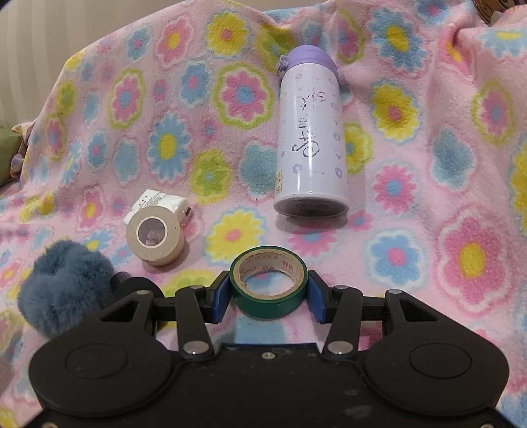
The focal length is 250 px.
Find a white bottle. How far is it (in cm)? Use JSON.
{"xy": [311, 148], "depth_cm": 18.5}
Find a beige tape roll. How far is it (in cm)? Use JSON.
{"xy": [155, 239], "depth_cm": 19.0}
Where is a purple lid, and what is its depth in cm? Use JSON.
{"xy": [310, 56], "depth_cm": 21.7}
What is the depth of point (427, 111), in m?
0.18
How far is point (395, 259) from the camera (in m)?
0.15
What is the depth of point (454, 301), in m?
0.12
